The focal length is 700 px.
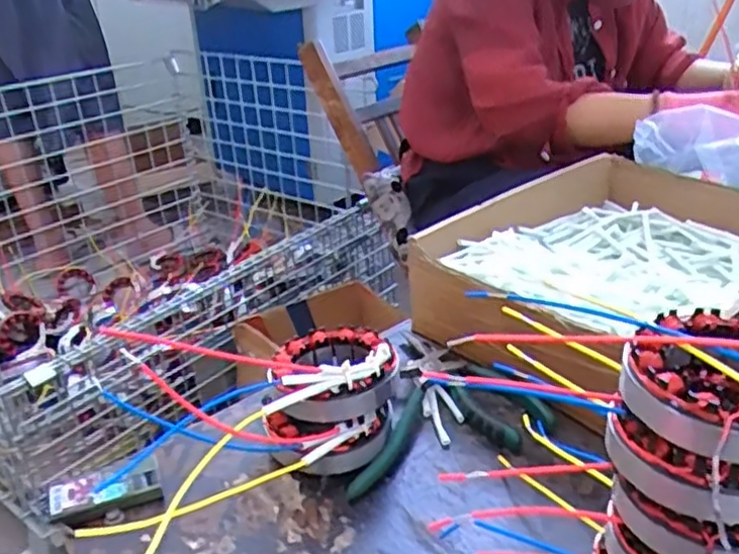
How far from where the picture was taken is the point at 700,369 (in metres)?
0.338

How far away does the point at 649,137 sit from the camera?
72.7 centimetres

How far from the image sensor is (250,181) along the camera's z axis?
1.599 metres

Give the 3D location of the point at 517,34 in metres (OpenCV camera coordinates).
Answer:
(0.206, -0.337, 0.970)

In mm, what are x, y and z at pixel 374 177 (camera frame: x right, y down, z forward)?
(8, -160, 1127)

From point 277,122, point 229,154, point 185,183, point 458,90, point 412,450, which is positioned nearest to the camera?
point 412,450

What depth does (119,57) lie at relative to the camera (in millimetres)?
1501

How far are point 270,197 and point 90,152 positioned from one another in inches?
16.17

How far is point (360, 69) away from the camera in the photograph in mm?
1264

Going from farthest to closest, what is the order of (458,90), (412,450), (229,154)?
(229,154) > (458,90) > (412,450)

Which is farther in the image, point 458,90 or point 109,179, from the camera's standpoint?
point 109,179

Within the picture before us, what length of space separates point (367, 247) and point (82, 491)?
977 mm

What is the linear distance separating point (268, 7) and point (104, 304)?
770 mm

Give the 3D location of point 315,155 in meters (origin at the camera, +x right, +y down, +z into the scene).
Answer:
(-0.113, -0.258, 1.493)

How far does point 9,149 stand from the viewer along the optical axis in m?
1.527

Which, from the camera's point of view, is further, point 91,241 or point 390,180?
point 91,241

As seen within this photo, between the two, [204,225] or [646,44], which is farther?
[204,225]

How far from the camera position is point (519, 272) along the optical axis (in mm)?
576

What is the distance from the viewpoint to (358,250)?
1.378 metres

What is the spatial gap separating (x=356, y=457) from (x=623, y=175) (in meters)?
0.460

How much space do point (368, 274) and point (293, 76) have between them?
0.443 m

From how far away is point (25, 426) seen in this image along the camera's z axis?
0.968 metres

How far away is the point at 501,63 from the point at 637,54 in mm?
288
